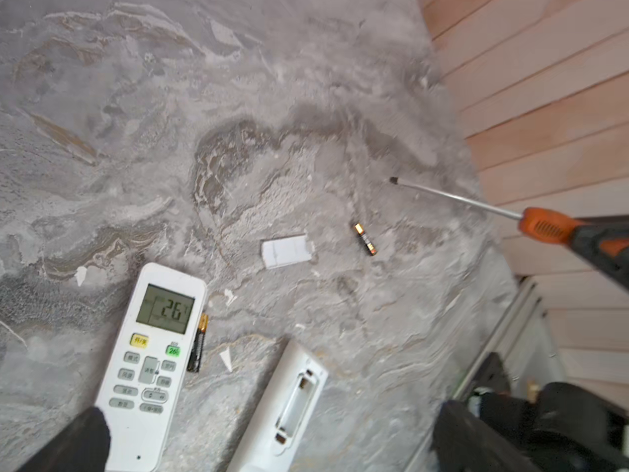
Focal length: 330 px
**Compute the depth of the face-up remote located at 151,366 in camera coordinates.**
228 millimetres.

**Compute the depth of the spot at pixel 376,278 in camera coordinates.**
423 millimetres.

**Compute the depth of the white cover located at 286,252 in camera coordinates.**
337 millimetres.

**Compute the depth of the spot at pixel 550,82 in camera coordinates.**
589 millimetres.

**Compute the depth of the spot at pixel 478,394 in camera coordinates.**
504 millimetres.

**Compute the depth of the spot at pixel 564,465 in camera coordinates.**
410 millimetres.

